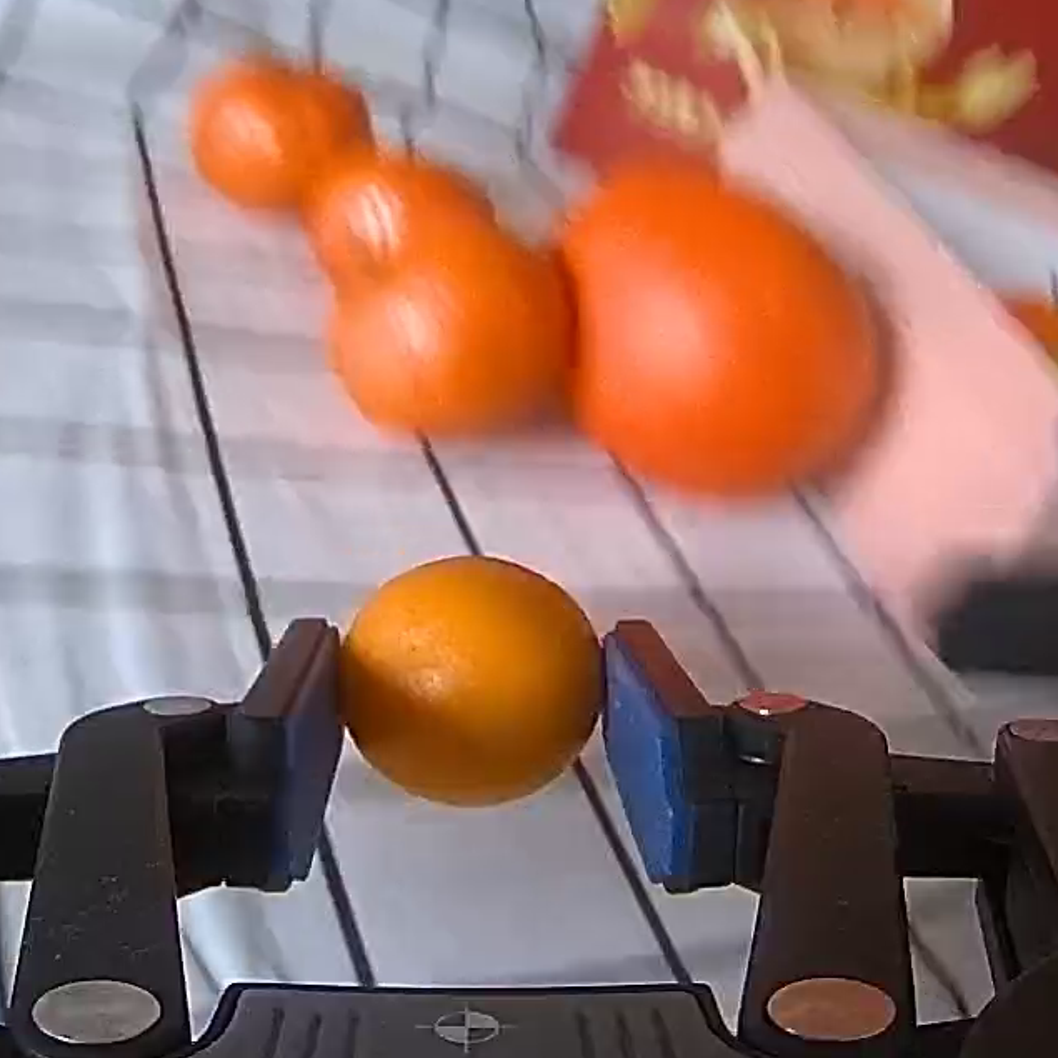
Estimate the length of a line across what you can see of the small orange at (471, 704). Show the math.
Actual size: about 2.8 cm
Edge pixels: (464, 557), (477, 807)
Size in the image = sqrt((477 - 464)^2 + (807 - 557)^2) = 250 px
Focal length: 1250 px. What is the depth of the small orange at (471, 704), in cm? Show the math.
Depth = focal length * actual size / size in the image = 1250 * 2.8 / 250 = 14.0 cm
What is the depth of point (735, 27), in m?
0.421
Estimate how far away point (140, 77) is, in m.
0.354
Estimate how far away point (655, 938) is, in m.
0.172
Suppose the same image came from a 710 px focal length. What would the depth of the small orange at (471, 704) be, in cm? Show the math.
Depth = focal length * actual size / size in the image = 710 * 2.8 / 250 = 8.0 cm
